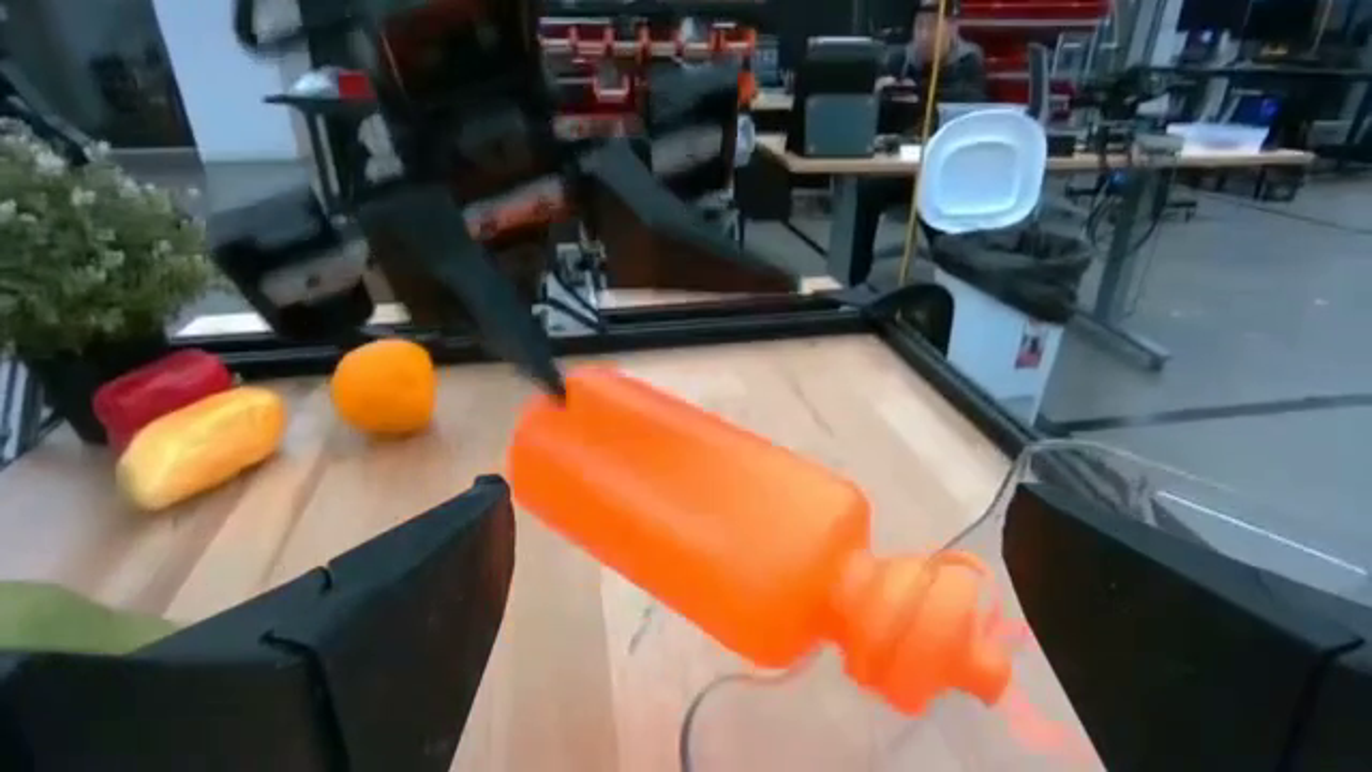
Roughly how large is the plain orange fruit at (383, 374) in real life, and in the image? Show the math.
True size ≈ 6.9 cm
Edges: (383, 342), (383, 434)
Size in the image = 434 − 342 = 92 px
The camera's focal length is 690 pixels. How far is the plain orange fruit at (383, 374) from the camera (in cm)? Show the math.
Depth = focal length × true size / size in the image = 690 × 6.9 / 92 = 51.8 cm
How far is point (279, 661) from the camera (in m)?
0.055
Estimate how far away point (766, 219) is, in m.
3.738
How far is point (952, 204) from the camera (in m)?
2.059
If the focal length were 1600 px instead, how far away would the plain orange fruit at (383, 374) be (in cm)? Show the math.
Depth = focal length × true size / size in the image = 1600 × 6.9 / 92 = 120.0 cm
